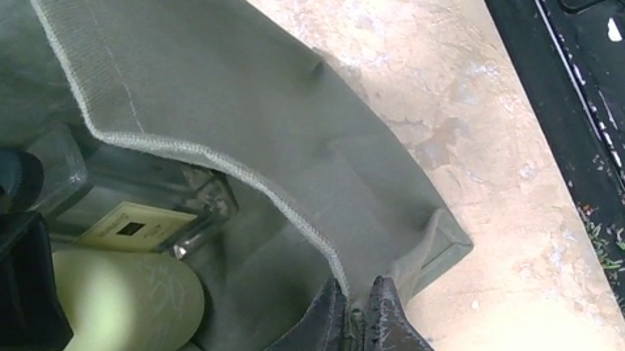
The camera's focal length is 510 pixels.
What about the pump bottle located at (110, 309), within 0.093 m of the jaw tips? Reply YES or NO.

NO

